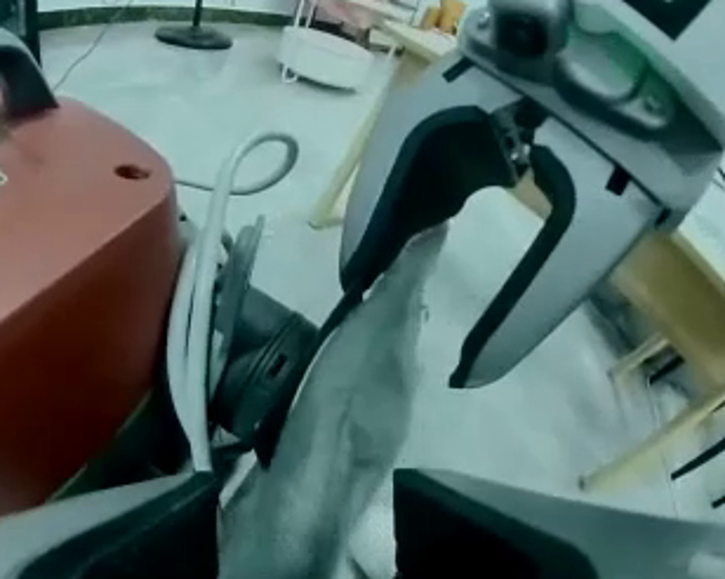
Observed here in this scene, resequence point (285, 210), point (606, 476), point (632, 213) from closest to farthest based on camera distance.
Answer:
point (632, 213) → point (606, 476) → point (285, 210)

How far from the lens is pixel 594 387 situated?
0.906 metres

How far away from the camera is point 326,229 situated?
0.874 meters

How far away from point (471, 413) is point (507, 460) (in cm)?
11.6

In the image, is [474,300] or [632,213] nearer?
[632,213]

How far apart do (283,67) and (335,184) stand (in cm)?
117.5

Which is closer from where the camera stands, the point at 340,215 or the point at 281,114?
the point at 340,215

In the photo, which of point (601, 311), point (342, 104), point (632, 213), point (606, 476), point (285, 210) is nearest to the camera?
point (632, 213)

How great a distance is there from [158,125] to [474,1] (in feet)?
11.157

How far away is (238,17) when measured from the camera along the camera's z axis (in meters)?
2.072

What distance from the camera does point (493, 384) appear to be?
2.489ft

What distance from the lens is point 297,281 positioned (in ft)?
2.379

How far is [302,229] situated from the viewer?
838 mm

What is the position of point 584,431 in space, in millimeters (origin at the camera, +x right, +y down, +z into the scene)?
(549, 339, 777)

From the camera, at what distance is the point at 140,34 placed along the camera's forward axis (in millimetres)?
1430

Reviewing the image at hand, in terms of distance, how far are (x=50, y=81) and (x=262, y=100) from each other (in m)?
0.816

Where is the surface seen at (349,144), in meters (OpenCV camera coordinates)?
(-0.039, -0.530, 1.249)

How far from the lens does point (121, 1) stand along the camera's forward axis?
4.594 ft

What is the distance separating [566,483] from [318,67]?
5.754ft

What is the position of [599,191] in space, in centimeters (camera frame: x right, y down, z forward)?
(7.9, -3.2, 10.8)

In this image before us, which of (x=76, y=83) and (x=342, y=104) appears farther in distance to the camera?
(x=342, y=104)

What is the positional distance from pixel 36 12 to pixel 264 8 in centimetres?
188.7

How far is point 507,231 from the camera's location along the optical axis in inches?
50.73
